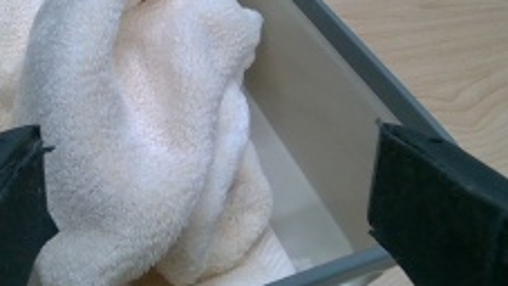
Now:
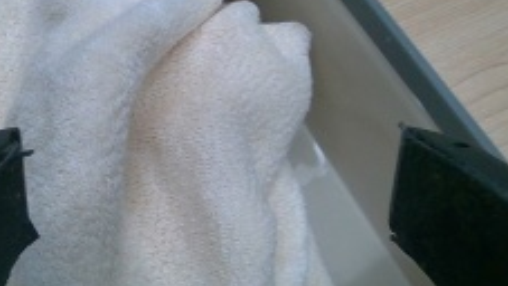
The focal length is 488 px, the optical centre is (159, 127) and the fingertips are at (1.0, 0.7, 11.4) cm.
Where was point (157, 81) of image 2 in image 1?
[147, 11]
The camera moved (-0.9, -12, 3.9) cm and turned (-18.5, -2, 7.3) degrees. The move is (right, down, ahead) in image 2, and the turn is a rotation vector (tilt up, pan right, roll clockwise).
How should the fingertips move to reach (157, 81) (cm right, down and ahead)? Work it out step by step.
Same point in image 1: (147, 11)
Lens distortion: small
Without the rotation = (147, 11) rotated by (18.5, 2, -7.3) degrees = (136, -174)
Parallax in y = -174 - 81 = -255 px
Pixels from centre = -174 - 127 = -301 px
Depth = (focal length * move down - pixels from centre * move ahead) / parallax = (488 * (-12) - (-301) * 3.9) / (-255) = (-5856 - (-1173.9)) / (-255) = -4682.1 / (-255) = 18.4 cm
Right of the camera = (x - centre x) * depth / focal length = (157 - 159) * 18.4 / 488 = -0.1 cm
Down from the camera = (y - centre y) * depth / focal length = (81 - 127) * 18.4 / 488 = -1.7 cm
Offset = (right, down, depth) - fingertips = (-0.1, -1.7, 18.4) - (1.0, 0.7, 11.4) = (-1.1, -2.4, 7.0) cm
Between the fingers? no
